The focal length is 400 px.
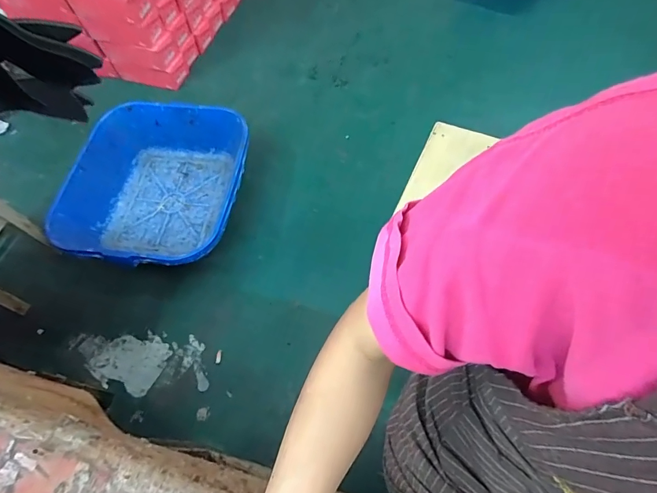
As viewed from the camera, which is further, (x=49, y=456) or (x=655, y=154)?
(x=49, y=456)

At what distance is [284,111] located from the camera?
160.4 cm

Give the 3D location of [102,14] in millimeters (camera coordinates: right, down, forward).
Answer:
(-878, -898, 1536)

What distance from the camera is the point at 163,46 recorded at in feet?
5.417

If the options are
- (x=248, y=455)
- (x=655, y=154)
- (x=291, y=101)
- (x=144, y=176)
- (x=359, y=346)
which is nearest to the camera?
(x=655, y=154)

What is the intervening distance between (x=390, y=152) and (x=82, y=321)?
4.210ft

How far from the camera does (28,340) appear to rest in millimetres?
1187

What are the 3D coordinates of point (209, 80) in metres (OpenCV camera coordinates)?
(-0.587, -0.818, 1.956)

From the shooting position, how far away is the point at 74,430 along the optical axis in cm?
42.4

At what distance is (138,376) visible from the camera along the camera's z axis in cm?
113.2

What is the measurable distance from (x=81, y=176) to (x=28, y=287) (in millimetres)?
397

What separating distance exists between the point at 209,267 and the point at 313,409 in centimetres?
109.7

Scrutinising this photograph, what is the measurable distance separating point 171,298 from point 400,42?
146.0cm

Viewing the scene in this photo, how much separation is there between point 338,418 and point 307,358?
0.857 m

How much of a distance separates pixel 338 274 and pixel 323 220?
18.7 centimetres

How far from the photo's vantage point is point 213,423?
1.064 meters

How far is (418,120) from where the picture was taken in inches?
69.05

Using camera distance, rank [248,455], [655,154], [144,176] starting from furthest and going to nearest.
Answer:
[144,176] → [248,455] → [655,154]

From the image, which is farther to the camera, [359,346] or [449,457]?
[449,457]

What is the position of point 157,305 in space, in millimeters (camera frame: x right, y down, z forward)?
(-548, 190, 1270)

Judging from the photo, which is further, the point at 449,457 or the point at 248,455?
the point at 248,455

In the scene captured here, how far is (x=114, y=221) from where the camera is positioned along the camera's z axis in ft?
4.460

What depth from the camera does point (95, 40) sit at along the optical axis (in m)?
1.643
